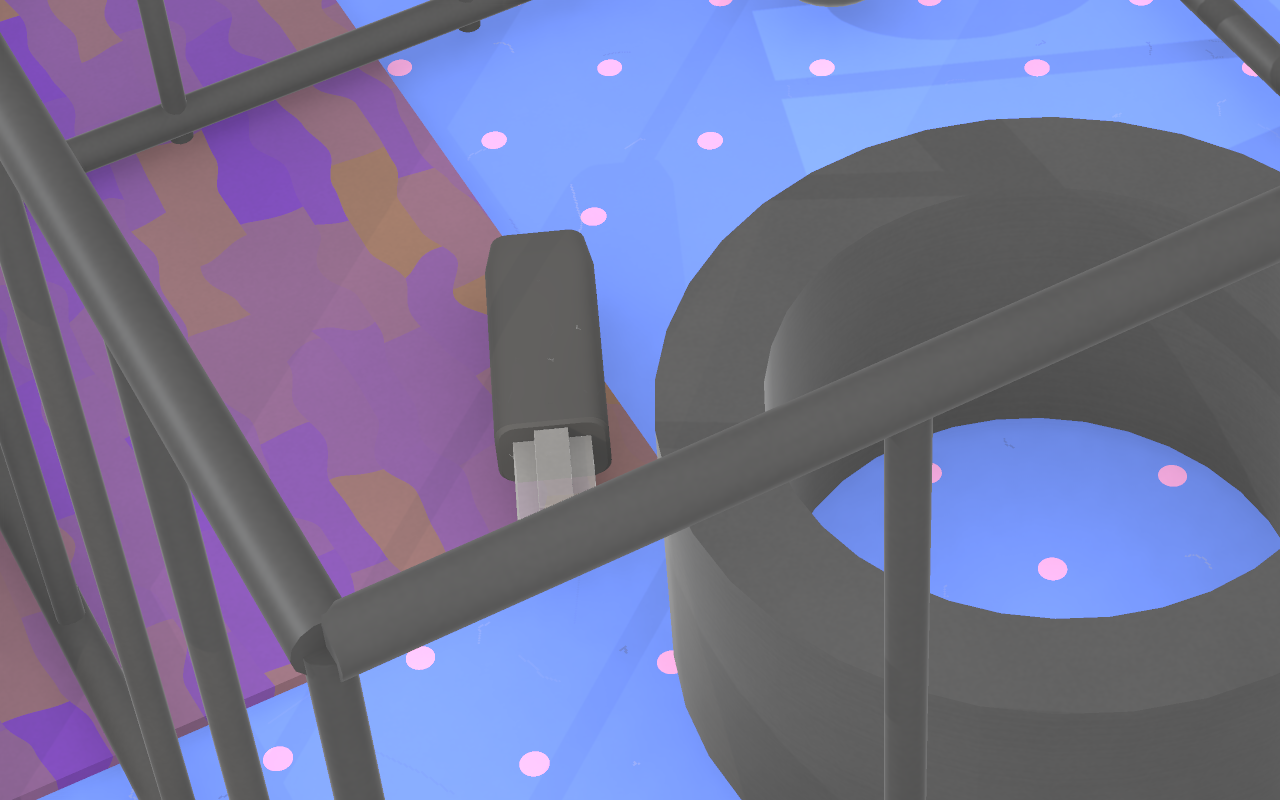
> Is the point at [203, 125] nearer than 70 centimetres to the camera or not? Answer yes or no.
Yes
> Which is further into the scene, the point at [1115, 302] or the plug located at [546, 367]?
The plug located at [546, 367]
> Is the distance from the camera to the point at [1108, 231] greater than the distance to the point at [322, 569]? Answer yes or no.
Yes
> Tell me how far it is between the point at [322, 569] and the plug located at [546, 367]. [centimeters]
21.2 centimetres
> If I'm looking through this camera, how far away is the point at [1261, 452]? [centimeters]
43.9 centimetres
